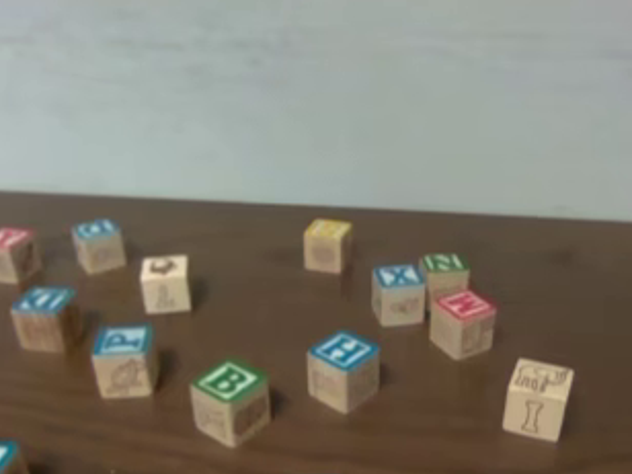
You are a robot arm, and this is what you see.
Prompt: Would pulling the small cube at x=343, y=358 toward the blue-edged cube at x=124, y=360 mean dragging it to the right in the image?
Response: no

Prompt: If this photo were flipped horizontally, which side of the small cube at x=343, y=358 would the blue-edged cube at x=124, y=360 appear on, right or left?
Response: right

